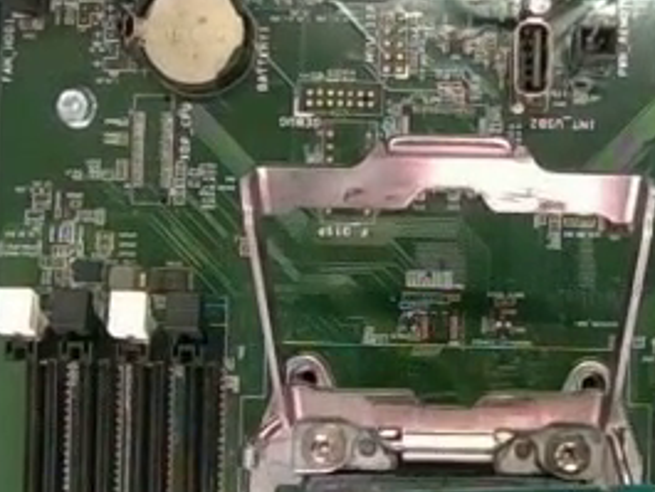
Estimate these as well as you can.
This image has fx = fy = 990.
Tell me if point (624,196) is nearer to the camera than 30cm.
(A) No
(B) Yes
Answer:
B
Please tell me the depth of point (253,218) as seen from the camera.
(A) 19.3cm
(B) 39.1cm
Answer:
A
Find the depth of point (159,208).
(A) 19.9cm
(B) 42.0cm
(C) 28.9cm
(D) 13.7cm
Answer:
A
